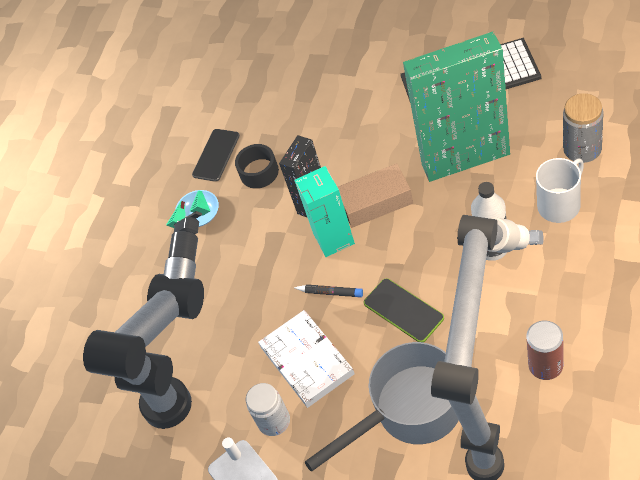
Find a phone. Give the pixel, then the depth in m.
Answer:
(215, 155), 2.509 m

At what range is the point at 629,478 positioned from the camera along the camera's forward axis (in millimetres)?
1915

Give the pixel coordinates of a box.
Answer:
(459, 105)

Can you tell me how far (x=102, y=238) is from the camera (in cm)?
244.6

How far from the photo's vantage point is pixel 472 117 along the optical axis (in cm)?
222.4

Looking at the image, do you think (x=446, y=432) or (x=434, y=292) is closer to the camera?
(x=446, y=432)

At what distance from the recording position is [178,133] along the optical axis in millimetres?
2581

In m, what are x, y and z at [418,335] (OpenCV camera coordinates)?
(0.196, 0.190, 2.145)

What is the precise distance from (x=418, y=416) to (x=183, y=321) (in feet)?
1.815

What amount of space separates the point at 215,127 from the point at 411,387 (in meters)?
0.849

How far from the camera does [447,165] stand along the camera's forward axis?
232.9cm

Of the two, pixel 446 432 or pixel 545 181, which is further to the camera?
pixel 545 181

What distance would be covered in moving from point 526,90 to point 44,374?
123.7 cm

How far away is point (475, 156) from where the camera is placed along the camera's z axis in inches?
91.74

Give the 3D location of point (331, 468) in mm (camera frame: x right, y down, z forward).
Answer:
(22, 432, 2033)

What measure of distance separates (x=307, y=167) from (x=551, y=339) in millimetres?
638

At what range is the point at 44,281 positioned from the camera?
241.0 cm

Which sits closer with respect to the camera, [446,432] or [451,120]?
[446,432]

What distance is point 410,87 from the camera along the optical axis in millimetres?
2131
